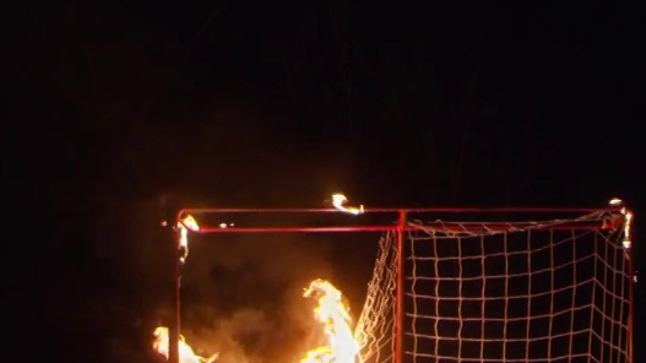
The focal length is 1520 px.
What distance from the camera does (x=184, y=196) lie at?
2061 centimetres

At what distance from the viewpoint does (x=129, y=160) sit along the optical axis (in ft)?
69.1

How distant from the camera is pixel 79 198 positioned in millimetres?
21246

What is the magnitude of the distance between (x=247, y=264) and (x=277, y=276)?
1.53ft

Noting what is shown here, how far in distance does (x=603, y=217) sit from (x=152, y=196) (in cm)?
951

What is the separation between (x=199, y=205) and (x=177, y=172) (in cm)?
103

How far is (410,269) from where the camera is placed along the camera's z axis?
19.7 metres

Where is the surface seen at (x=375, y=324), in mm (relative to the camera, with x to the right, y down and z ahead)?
(485, 1315, 13931)

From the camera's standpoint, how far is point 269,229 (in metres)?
12.0

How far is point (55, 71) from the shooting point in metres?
21.4

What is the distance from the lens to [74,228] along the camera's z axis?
21349 millimetres

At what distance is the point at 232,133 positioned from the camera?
21.3 meters

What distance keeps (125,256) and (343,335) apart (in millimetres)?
8531

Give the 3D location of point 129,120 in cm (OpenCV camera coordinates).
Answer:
(-270, -84, 2125)

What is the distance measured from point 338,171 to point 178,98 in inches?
104

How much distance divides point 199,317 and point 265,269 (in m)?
1.12

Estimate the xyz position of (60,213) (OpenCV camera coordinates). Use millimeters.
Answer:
(-3674, 458, 21342)

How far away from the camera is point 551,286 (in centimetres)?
2000
